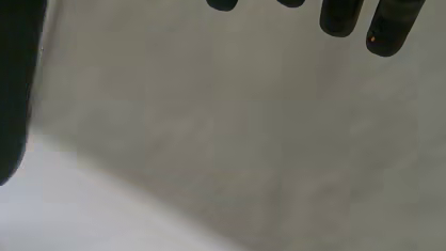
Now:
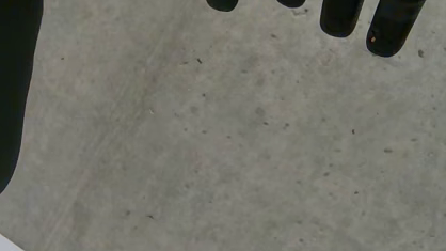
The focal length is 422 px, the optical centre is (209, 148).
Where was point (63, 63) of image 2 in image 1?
[248, 32]
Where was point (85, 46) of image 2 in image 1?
[269, 8]
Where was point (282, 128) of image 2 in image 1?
out of view
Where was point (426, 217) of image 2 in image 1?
out of view
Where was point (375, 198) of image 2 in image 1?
out of view
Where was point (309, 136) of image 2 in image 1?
out of view
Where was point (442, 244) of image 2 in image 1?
out of view
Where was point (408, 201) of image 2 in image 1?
out of view
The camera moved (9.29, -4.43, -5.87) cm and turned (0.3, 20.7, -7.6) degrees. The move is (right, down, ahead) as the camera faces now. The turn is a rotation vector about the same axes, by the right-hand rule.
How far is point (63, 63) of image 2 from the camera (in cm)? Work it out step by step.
In image 1: (248, 32)
Lens distortion: small
With the camera's turn undone = (248, 32) rotated by (-0.3, -20.7, 7.6) degrees = (109, 27)
Disparity in x = 109 - 63 = 46 px
Pixels from centre = 109 - 209 = -100 px
Depth = (focal length * move right - pixels from centre * move ahead) / disparity = (422 * 9.29 - (-100) * (-5.87)) / 46 = (3920.38 - 587) / 46 = 3333.38 / 46 = 72.5 cm
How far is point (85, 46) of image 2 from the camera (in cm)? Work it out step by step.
In image 1: (269, 8)
Lens distortion: small
With the camera's turn undone = (269, 8) rotated by (-0.3, -20.7, 7.6) degrees = (133, 9)
Disparity in x = 133 - 85 = 48 px
Pixels from centre = 133 - 209 = -76 px
Depth = (focal length * move right - pixels from centre * move ahead) / disparity = (422 * 9.29 - (-76) * (-5.87)) / 48 = (3920.38 - 446.12) / 48 = 3474.26 / 48 = 72.4 cm
